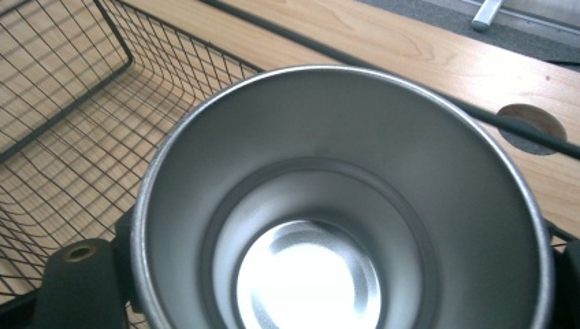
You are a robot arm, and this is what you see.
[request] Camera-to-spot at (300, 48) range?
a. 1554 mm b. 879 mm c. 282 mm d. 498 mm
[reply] c
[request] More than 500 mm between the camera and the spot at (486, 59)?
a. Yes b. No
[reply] b
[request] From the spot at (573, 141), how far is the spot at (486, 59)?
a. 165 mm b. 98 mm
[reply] b
